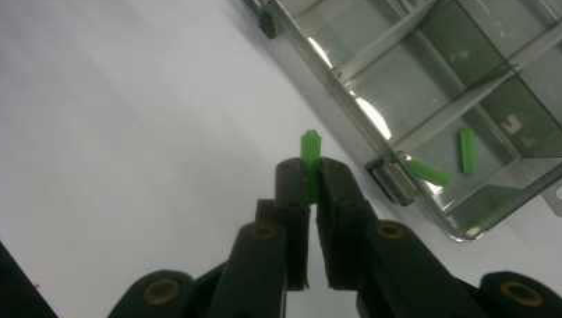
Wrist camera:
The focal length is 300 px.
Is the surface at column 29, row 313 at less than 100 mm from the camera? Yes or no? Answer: no
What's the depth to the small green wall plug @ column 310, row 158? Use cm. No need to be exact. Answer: roughly 10 cm
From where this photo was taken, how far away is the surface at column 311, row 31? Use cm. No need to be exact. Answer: roughly 18 cm
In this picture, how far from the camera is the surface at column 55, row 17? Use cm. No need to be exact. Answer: roughly 20 cm
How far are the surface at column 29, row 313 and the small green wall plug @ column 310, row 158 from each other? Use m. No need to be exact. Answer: roughly 0.22 m
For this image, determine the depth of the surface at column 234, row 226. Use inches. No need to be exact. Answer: roughly 7 in
